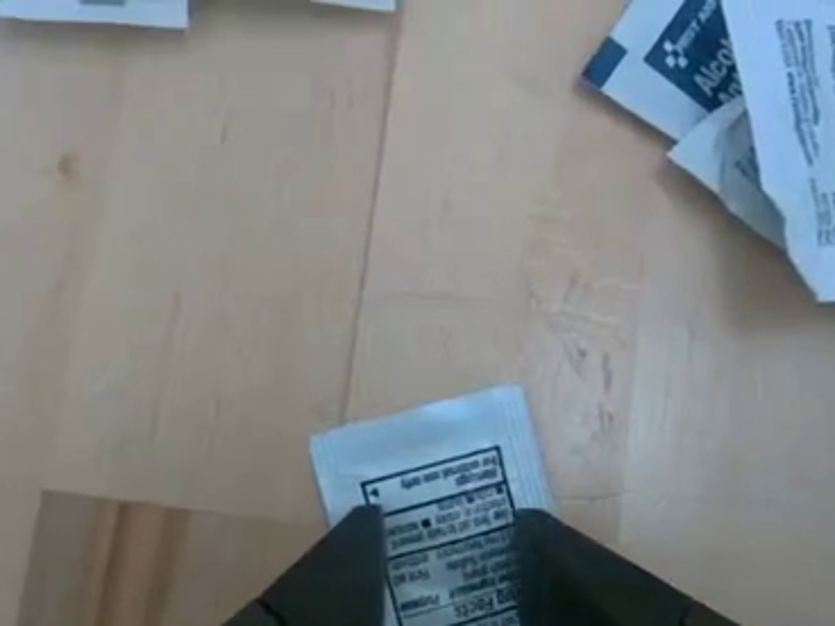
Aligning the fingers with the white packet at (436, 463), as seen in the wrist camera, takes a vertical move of 0.008 meters up.
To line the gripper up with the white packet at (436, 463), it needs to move 0.002 meters left.
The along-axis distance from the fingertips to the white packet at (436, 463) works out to 0.007 meters.
